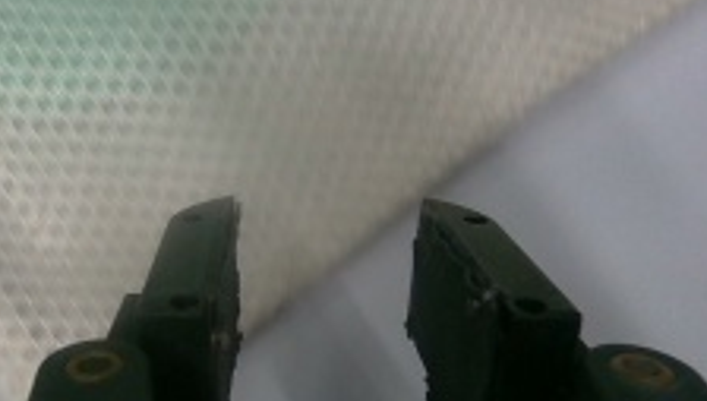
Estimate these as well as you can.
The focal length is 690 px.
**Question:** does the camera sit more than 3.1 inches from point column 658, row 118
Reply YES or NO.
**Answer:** YES

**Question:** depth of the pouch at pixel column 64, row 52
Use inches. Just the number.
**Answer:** 5.4

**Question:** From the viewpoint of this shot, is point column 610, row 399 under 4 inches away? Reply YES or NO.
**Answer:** YES

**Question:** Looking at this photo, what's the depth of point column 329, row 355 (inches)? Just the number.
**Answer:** 5.5

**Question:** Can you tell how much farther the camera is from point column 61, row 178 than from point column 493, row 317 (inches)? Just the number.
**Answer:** 2.2

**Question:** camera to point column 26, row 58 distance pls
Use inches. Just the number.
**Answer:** 5.4

